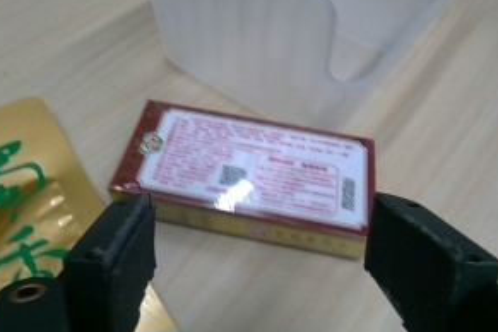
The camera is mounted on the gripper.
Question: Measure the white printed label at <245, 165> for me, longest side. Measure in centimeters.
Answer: roughly 10.3 cm

